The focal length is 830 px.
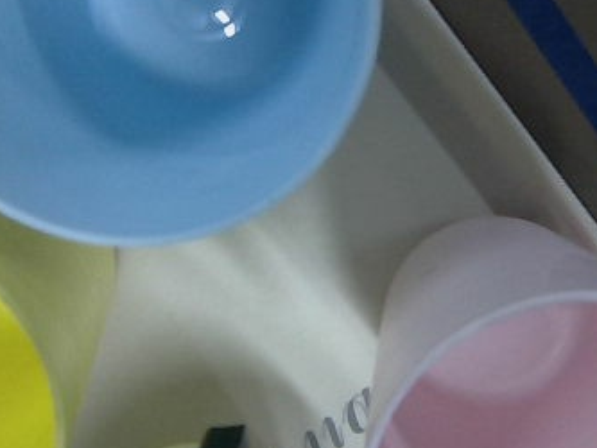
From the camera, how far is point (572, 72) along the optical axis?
0.211 metres

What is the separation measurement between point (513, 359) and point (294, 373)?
61 millimetres

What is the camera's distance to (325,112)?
0.461 ft

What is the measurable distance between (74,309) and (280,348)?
7.9 centimetres

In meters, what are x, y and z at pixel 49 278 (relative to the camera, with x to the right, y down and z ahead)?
(-0.046, 0.010, 0.159)

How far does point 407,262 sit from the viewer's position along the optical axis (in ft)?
0.720

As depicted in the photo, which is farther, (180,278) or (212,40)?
(180,278)

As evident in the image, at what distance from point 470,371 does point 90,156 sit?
0.126m

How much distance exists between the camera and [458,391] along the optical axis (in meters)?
0.234

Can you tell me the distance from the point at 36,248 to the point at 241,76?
0.071 m

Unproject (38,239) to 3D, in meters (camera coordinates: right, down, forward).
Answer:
(-0.049, 0.003, 0.164)

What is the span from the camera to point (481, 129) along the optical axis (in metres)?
0.212

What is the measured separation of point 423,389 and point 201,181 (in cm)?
10.7

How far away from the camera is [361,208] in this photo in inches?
8.65

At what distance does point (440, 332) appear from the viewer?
5.96 inches

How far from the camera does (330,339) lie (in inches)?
9.09

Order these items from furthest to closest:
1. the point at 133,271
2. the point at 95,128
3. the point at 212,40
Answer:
the point at 133,271 > the point at 212,40 > the point at 95,128

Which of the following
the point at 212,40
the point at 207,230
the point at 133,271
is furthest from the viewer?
the point at 133,271

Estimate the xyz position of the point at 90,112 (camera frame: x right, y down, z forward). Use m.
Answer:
(-0.043, -0.023, 0.175)

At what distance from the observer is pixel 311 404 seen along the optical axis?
237 mm

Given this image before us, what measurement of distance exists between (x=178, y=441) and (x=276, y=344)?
0.130ft

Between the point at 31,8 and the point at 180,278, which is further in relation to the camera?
the point at 180,278

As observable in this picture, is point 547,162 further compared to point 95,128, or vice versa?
point 547,162
